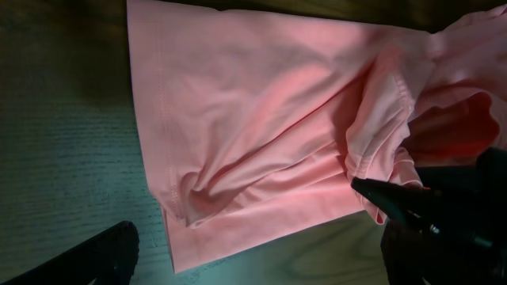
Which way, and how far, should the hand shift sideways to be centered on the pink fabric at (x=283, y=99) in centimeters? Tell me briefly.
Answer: Maybe 2.1 centimeters to the right.
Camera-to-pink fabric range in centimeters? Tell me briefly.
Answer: Roughly 19.0 centimeters from the viewpoint.
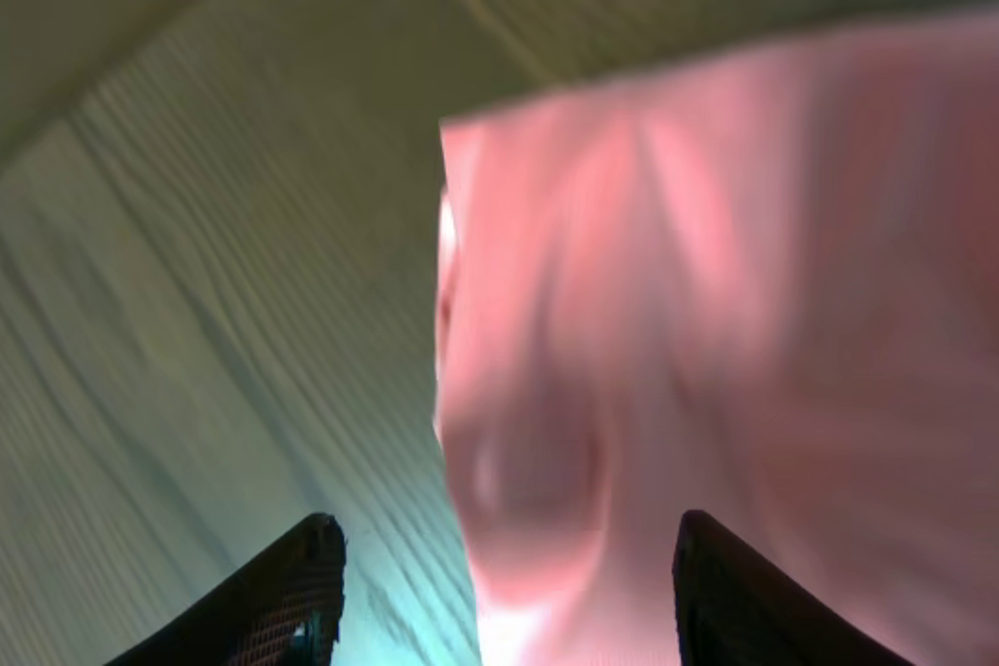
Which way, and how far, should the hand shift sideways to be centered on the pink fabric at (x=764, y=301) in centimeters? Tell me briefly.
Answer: Maybe 9.8 centimeters to the right.
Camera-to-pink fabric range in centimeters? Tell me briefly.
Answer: Roughly 22.2 centimeters from the viewpoint.
